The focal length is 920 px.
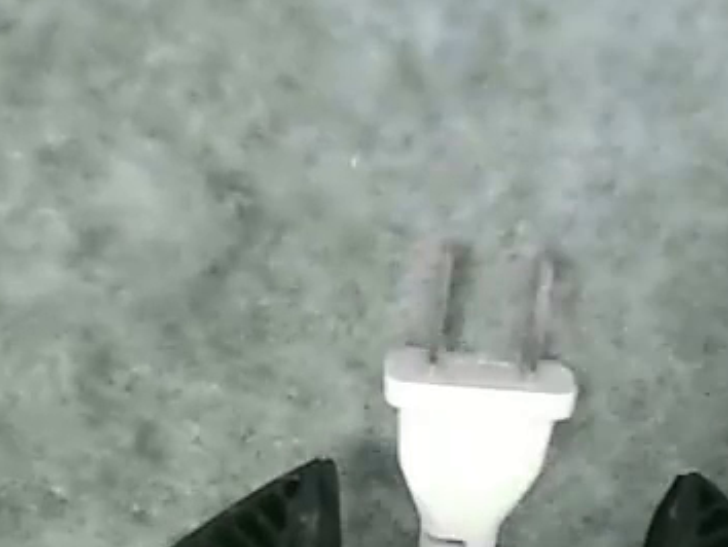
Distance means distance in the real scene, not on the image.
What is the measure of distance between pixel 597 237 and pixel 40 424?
0.266 ft

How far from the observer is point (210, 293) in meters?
0.12

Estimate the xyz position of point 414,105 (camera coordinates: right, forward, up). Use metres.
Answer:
(0.006, 0.115, 0.020)

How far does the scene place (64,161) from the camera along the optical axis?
0.12m

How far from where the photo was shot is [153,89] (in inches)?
4.54

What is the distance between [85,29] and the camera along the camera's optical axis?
4.45 inches

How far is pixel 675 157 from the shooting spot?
0.381ft

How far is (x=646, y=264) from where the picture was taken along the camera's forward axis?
0.12 meters

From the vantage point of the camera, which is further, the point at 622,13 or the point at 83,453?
the point at 83,453

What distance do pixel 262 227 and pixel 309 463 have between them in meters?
0.03

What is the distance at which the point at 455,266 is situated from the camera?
12.2cm

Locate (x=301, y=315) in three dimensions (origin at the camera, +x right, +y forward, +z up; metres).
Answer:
(-0.008, 0.125, -0.006)

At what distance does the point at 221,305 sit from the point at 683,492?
0.215 feet

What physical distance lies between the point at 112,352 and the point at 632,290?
7.1 centimetres

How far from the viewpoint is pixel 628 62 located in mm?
112

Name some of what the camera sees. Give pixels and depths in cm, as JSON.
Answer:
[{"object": "loose white two-prong plug", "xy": [476, 436], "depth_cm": 11.7}]
